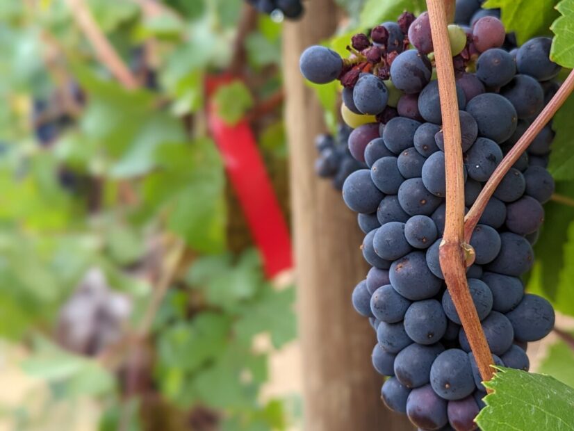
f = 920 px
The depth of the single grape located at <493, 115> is 0.298 meters.
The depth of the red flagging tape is 0.678 meters.
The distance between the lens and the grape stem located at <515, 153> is 0.292 meters.
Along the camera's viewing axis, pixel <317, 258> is 0.486 meters out.
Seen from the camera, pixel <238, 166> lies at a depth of 0.680 meters.
